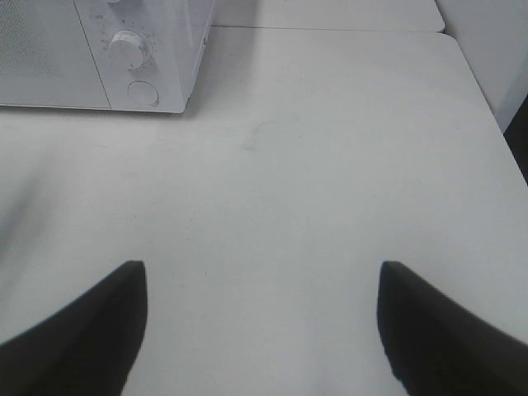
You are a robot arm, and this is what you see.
Is the gripper's fingertip position past the round control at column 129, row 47 after moving 17 cm forward? Return JSON.
Answer:
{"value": false}
Straight-line distance from the fingertips of the gripper to the round button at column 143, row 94: greater than 56 cm? Return JSON.
Answer:
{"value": false}
camera fixed. does the round control move left or right to get centred horizontally? Return JSON.
Answer:
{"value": "right"}
